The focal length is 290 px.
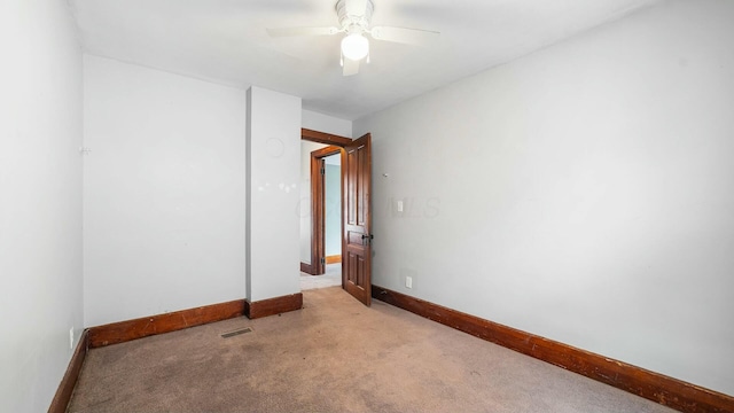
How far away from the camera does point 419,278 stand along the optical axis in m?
3.40

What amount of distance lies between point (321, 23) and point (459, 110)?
1600 mm

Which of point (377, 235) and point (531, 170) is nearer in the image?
point (531, 170)

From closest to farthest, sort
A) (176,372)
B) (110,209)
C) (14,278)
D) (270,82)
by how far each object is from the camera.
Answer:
(14,278), (176,372), (110,209), (270,82)

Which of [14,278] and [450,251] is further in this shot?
[450,251]

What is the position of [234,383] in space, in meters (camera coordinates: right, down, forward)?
(-0.90, 1.21, 2.00)

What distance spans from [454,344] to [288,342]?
4.87 ft

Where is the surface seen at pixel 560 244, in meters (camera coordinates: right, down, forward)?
(1.51, 0.30, 2.30)

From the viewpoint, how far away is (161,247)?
9.23ft

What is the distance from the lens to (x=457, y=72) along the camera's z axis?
2.82 meters

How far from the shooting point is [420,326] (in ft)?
9.90

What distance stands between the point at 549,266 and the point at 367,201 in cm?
206

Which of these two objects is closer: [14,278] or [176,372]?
[14,278]

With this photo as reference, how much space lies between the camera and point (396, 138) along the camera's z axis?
12.2ft

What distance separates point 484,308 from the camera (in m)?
2.77

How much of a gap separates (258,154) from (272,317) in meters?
1.80

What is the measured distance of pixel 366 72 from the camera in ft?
9.25

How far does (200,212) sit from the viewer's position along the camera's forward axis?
3.03m

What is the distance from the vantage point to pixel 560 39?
2.27 meters

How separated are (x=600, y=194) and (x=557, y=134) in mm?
548

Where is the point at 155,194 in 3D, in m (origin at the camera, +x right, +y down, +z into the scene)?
(-2.01, -0.11, 2.78)

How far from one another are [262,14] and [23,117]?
1.40 m

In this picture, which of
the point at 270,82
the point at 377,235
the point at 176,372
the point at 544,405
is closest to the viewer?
the point at 544,405
